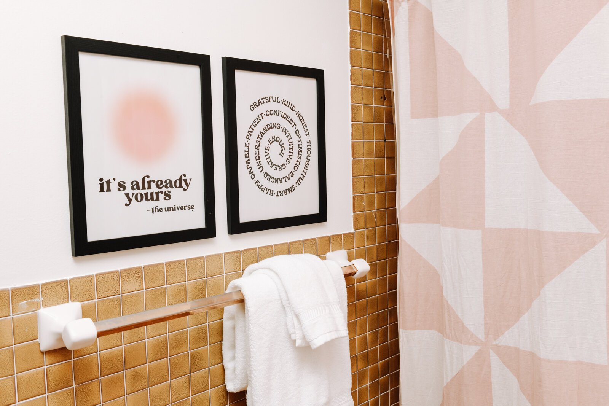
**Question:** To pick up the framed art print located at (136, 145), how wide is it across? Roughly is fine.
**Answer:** 1 foot

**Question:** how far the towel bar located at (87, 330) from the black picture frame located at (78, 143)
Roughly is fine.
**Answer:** 1 foot

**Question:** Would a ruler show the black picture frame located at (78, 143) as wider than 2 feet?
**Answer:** Nope

